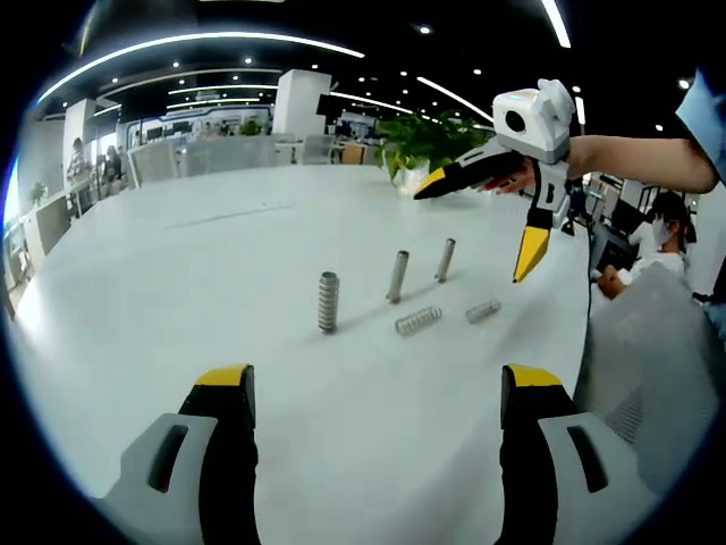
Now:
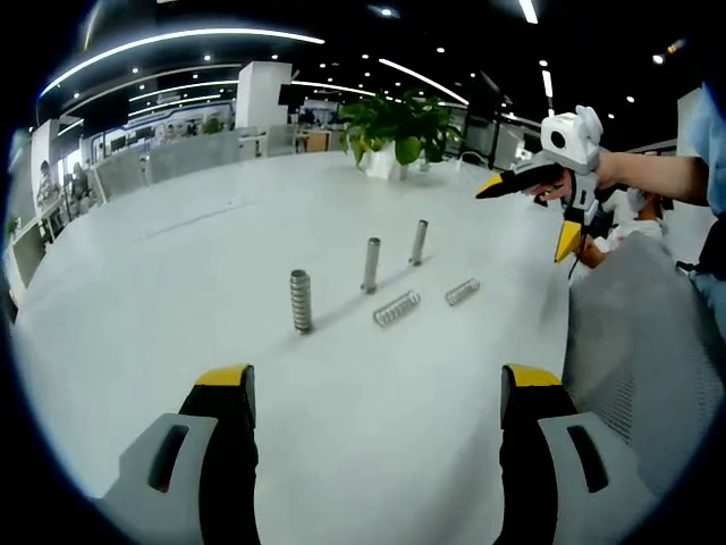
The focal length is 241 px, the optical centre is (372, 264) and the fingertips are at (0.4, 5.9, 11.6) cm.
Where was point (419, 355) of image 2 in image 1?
[435, 366]
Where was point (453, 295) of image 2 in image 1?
[473, 313]
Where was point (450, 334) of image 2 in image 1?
[468, 350]
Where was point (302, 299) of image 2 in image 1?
[329, 299]
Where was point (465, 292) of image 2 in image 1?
[486, 311]
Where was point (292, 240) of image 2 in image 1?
[322, 245]
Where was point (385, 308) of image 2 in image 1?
[407, 318]
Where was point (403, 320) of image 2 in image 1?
[424, 332]
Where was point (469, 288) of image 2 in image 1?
[489, 309]
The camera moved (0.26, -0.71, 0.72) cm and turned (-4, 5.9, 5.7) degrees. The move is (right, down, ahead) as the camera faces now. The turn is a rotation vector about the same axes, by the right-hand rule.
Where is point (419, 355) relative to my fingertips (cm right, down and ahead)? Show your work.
Same point in image 1: (435, 366)
Lens distortion: too large to triangulate
Depth ≈ 18.6 cm
Right of the camera ≈ 3.8 cm
Down from the camera ≈ 7.6 cm
From the fingertips = (right, down, depth) - fingertips = (3.8, 7.6, 18.6) - (0.4, 5.9, 11.6) = (3.4, 1.7, 7.0) cm
Would the fingertips close on that exact spot? no
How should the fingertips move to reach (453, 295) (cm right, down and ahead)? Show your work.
Same point in image 1: (473, 313)
Lens distortion: small
Without the rotation = (473, 313) rotated by (4, -5.9, -5.7) degrees = (447, 286)
Disparity in y = 286 - 295 = -9 px, too small to triangulate
Depth ≈ 24.3 cm
Right of the camera ≈ 8.5 cm
Down from the camera ≈ 3.3 cm
From the fingertips = (right, down, depth) - fingertips = (8.5, 3.3, 24.3) - (0.4, 5.9, 11.6) = (8.1, -2.6, 12.7) cm
Would the fingertips close on that exact spot? no
